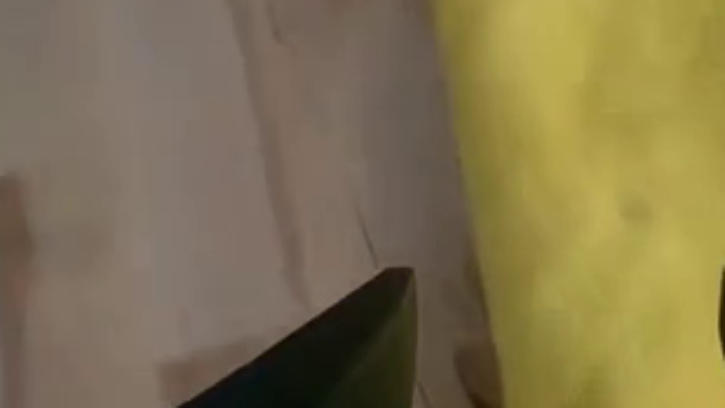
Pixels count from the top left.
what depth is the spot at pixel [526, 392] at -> 15.5 centimeters or so.
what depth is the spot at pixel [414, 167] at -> 19.9 centimeters or so.
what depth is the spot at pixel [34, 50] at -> 24.3 centimeters or so.
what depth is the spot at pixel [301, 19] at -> 21.8 centimeters or so.
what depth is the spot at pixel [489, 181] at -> 16.6 centimeters or so.
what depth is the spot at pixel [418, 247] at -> 19.5 centimeters or so.
